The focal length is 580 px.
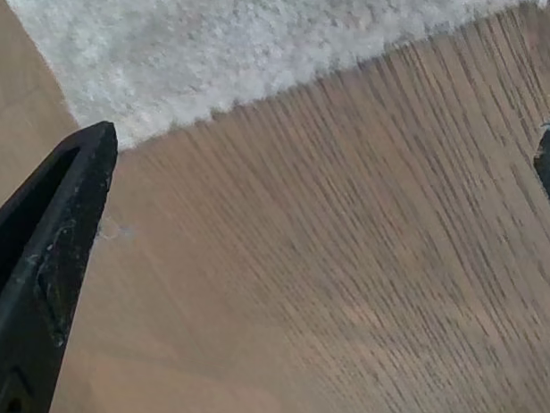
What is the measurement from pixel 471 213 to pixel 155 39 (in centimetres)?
15.5

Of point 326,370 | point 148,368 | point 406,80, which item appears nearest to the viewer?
point 406,80

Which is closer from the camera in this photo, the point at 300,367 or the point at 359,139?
the point at 359,139

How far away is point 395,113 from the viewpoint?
207 mm

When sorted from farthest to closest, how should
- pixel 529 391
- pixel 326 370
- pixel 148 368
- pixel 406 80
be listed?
1. pixel 148 368
2. pixel 326 370
3. pixel 529 391
4. pixel 406 80

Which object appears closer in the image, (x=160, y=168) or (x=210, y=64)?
(x=210, y=64)

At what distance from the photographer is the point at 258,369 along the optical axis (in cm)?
36.6

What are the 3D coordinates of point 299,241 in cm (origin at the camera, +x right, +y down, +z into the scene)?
(1.2, 1.6, 27.8)

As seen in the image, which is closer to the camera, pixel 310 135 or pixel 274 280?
pixel 310 135

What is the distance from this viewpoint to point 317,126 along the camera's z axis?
0.232 meters

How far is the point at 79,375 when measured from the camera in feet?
1.830

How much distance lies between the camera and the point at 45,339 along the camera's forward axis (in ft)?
0.267

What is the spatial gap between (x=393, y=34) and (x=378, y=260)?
4.13 inches

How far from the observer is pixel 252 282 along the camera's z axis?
31.9 cm

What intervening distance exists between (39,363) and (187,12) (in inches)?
7.33

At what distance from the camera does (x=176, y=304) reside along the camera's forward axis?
378 mm

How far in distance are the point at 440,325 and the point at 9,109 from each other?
0.936ft

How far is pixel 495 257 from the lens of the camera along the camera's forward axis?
21.9 centimetres

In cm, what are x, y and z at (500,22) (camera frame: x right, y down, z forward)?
(6.8, -5.5, 16.8)

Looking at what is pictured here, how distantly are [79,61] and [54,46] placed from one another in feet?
0.060

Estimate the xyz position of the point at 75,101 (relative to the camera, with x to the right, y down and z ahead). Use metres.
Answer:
(-0.111, -0.059, 0.317)

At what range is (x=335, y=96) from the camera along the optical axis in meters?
0.218

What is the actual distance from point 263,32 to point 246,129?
0.162 feet
